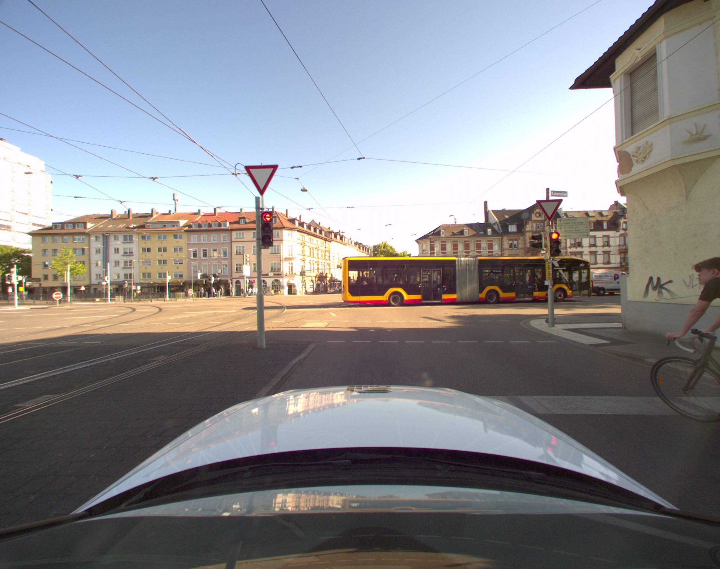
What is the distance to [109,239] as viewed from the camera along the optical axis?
58655 mm

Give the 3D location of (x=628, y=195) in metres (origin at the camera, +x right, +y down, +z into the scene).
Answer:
(7.33, -2.41, 7.50)

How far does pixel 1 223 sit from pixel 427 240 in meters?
112

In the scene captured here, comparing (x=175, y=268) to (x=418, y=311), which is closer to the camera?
(x=418, y=311)

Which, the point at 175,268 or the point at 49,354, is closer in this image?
the point at 49,354

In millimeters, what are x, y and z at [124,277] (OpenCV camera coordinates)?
(-53066, -1083, 59459)

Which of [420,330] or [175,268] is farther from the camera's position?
[175,268]

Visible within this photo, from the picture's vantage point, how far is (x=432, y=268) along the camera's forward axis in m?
17.6

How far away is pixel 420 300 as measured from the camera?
17.5 m

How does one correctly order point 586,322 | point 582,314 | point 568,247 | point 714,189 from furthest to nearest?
point 568,247 → point 582,314 → point 586,322 → point 714,189

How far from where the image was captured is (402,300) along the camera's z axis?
1739 cm

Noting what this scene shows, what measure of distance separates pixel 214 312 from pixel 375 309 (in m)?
9.26

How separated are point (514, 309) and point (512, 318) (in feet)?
12.7

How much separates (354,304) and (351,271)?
2993mm

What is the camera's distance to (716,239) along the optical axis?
5613 mm

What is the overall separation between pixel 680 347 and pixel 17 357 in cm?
1127

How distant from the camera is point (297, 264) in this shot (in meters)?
59.6

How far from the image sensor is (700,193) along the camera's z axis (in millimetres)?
5865

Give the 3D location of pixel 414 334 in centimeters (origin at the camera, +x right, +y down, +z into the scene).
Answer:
(146, 150, 794)

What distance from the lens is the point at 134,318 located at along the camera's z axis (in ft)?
43.4

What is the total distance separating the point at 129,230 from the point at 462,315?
73.6 meters

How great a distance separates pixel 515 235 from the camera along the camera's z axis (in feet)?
188

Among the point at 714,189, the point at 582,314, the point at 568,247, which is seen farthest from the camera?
the point at 568,247
